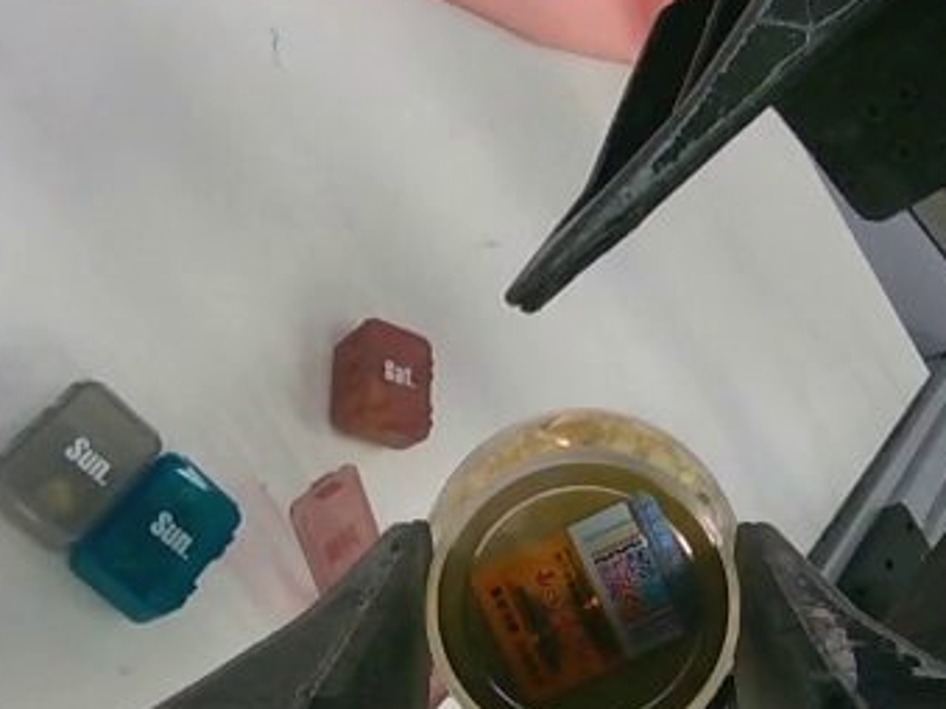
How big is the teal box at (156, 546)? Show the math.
Real size ≈ 4.0 cm
Edges: (107, 599), (214, 485)
Size in the image = √((214 − 107)² + (599 − 485)²) = 156 px
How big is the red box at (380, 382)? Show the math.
Real size ≈ 4.0 cm
Edges: (380, 322), (380, 445)
Size in the image = 445 − 322 = 123 px
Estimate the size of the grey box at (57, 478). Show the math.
Real size ≈ 4.0 cm
Edges: (15, 522), (129, 407)
Size in the image = √((129 − 15)² + (522 − 407)²) = 162 px
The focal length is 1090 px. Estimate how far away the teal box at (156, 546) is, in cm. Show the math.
Distance from the camera = focal length × real size / size in the image = 1090 × 4.0 / 156 = 27.9 cm
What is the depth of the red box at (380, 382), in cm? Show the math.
Distance from the camera = focal length × real size / size in the image = 1090 × 4.0 / 123 = 35.4 cm
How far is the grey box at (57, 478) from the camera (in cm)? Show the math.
Distance from the camera = focal length × real size / size in the image = 1090 × 4.0 / 162 = 26.9 cm
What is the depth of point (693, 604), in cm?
13.4
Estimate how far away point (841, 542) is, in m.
0.556
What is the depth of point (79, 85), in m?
0.336
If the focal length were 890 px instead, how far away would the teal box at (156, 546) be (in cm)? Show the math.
Distance from the camera = focal length × real size / size in the image = 890 × 4.0 / 156 = 22.8 cm
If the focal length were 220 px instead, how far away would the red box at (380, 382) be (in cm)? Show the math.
Distance from the camera = focal length × real size / size in the image = 220 × 4.0 / 123 = 7.2 cm
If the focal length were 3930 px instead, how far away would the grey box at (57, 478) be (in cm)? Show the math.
Distance from the camera = focal length × real size / size in the image = 3930 × 4.0 / 162 = 97.0 cm
